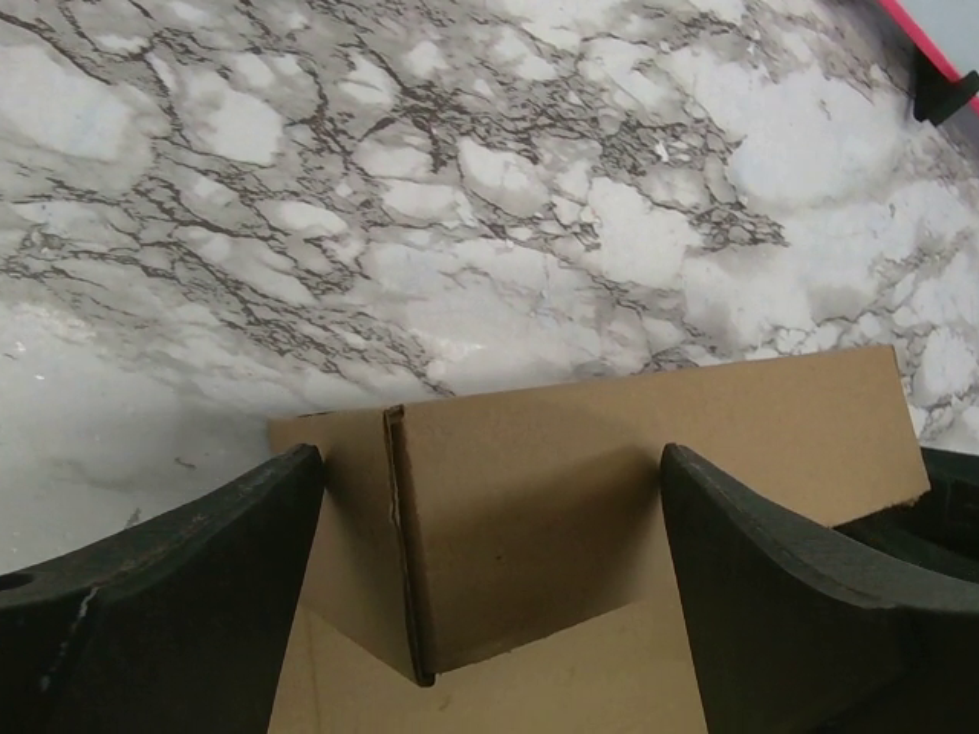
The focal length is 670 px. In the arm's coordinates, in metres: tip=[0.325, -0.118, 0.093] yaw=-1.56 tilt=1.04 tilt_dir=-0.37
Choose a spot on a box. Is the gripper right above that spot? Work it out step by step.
Box: pixel (490, 543)
Where the gripper would land: (489, 458)
Offset right in the picture ≈ -0.010 m
Offset up in the picture ≈ -0.016 m
Picture right, in the arm's axes = (cos(yaw), sin(yaw)) = (cos(-1.56), sin(-1.56)) = (0.011, -1.000)
Picture up, in the arm's axes = (-sin(yaw), cos(yaw)) = (1.000, 0.011)
Move = offset right · picture right + offset up · picture up = -0.010 · (0.011, -1.000) + (-0.016) · (1.000, 0.011) = (-0.016, 0.010) m
Target = tip + move = (0.325, -0.118) + (-0.016, 0.010) = (0.309, -0.108) m
Distance to move = √((-0.016)² + 0.010²) = 0.019 m
Lined up (within 0.02 m)? 0.019 < 0.02, so yes
